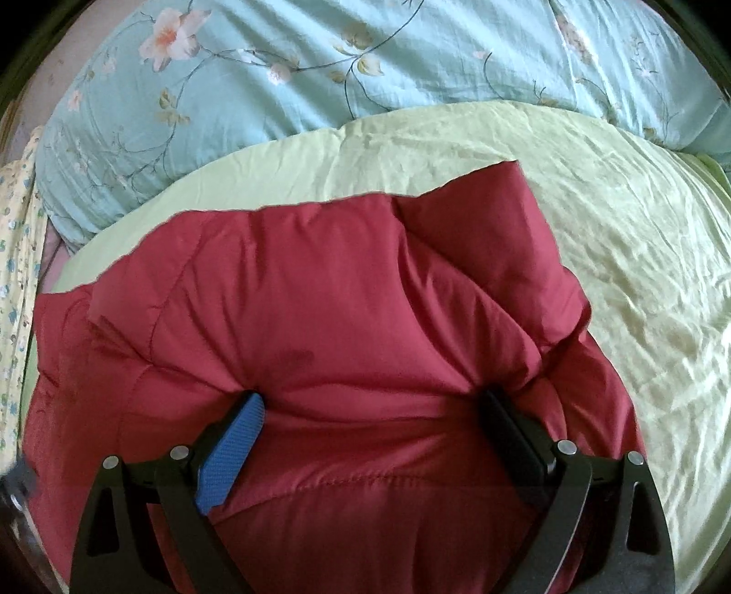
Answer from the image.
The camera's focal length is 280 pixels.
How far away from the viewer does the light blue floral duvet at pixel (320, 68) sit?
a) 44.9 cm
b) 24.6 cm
b
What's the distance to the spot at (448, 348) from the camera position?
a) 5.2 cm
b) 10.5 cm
b
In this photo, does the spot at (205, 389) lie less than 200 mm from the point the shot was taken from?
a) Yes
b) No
a
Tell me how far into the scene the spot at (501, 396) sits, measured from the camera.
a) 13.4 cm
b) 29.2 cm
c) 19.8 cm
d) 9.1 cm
d
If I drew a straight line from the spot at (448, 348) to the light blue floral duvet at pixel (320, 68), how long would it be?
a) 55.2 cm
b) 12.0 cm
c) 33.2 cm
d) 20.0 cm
c
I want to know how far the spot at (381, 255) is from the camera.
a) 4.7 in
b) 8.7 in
a
